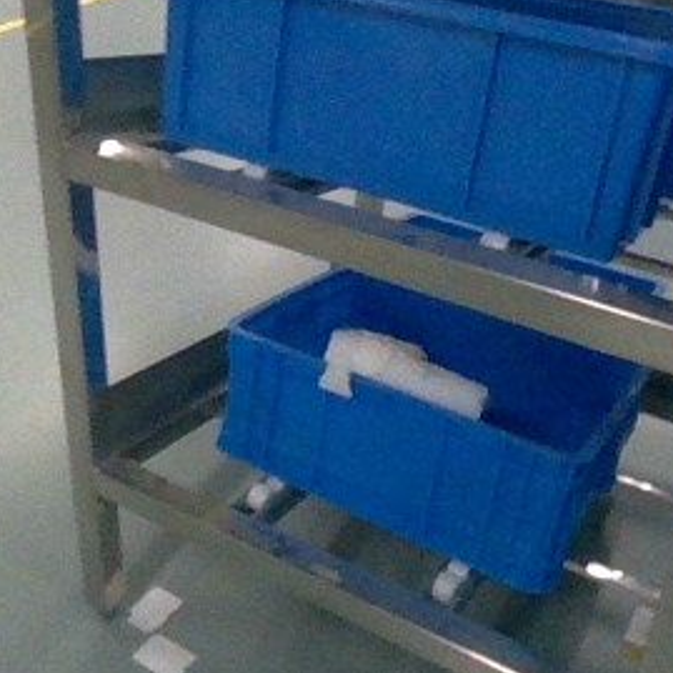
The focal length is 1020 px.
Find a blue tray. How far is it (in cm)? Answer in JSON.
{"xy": [496, 489], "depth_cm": 102.0}
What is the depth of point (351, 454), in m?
1.101
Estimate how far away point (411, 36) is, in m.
0.808
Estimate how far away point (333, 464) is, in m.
1.118
